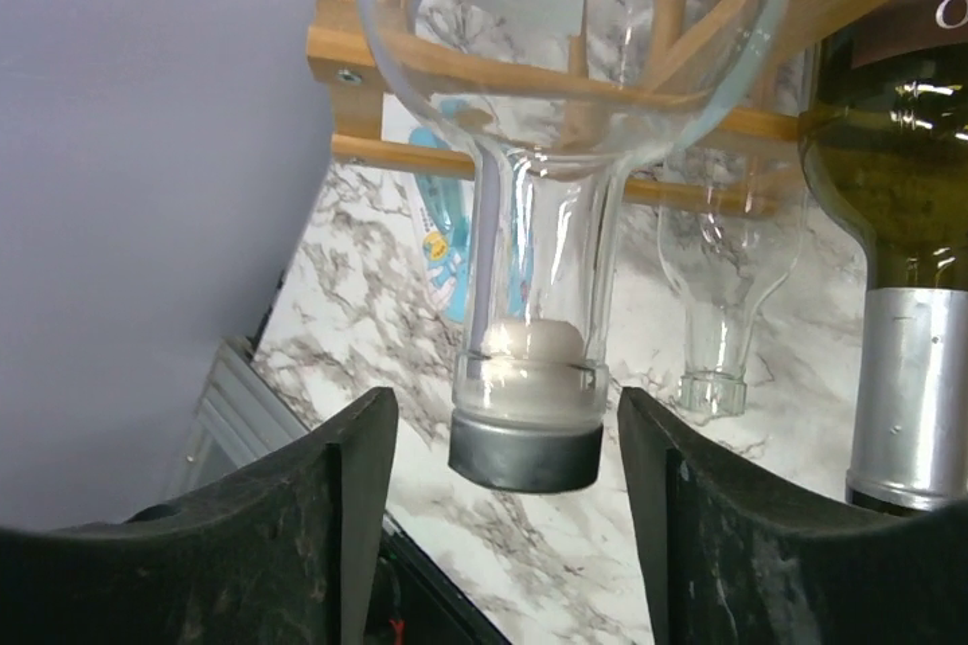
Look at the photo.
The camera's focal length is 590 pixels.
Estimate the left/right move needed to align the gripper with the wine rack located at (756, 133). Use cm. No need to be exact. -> 8 cm right.
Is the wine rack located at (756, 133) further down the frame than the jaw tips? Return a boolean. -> False.
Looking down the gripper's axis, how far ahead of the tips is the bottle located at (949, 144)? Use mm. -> 45 mm.
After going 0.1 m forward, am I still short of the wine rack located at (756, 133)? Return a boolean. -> False
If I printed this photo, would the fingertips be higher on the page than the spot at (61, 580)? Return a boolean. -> True.
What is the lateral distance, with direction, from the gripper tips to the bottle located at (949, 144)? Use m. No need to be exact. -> 0.11 m right.
